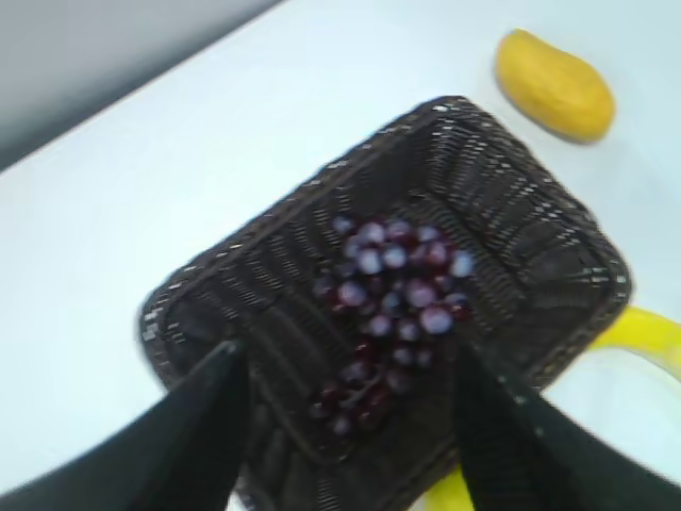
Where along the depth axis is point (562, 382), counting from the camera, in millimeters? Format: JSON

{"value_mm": 432}

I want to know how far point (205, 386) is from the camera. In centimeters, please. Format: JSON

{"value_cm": 9.4}

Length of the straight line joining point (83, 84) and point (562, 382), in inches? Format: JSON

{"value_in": 19.6}

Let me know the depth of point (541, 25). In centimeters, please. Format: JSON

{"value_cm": 51.9}

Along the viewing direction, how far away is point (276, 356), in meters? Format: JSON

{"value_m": 0.416}

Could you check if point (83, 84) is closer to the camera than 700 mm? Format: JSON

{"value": true}

